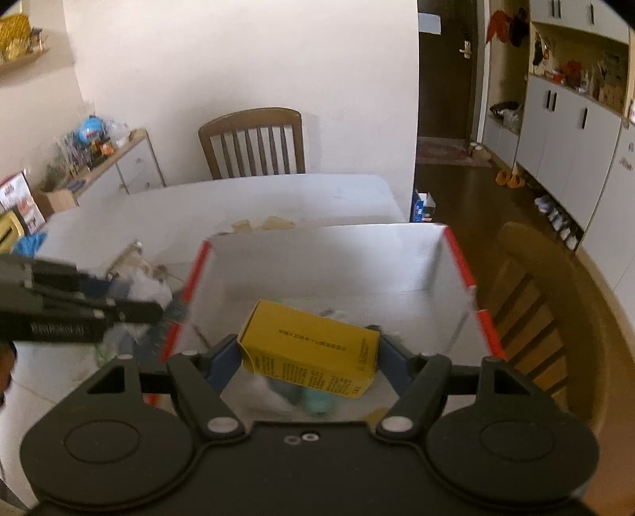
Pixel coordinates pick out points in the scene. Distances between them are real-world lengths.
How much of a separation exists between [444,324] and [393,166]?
118.3 centimetres

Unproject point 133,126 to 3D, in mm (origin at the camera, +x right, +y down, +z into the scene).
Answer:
(-893, -730, 1148)

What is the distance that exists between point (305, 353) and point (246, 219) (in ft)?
1.394

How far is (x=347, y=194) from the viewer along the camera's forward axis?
571 millimetres

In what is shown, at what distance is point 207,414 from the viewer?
5.9cm

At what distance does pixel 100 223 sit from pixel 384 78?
1.178m

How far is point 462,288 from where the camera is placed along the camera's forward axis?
0.854 feet

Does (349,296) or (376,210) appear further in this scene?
(376,210)

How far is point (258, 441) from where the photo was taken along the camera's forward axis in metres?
0.052

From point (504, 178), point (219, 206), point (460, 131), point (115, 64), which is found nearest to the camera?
point (219, 206)

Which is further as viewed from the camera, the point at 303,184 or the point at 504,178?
the point at 504,178

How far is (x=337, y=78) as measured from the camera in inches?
41.01

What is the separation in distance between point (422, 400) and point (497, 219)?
2090 millimetres

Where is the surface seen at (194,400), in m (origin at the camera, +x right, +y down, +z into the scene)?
(-0.029, 0.032, 0.065)

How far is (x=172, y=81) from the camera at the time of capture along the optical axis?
1017mm

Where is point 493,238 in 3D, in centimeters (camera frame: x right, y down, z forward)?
(112.0, -20.9, 158.1)

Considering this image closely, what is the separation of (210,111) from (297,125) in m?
0.421

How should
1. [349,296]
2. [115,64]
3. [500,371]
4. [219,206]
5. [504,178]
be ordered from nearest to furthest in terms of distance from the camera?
1. [500,371]
2. [349,296]
3. [219,206]
4. [115,64]
5. [504,178]

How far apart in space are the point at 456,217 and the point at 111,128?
2056 mm

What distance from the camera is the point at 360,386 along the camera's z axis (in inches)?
5.11

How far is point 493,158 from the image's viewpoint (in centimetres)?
225.9

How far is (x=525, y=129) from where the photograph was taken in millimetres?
1667
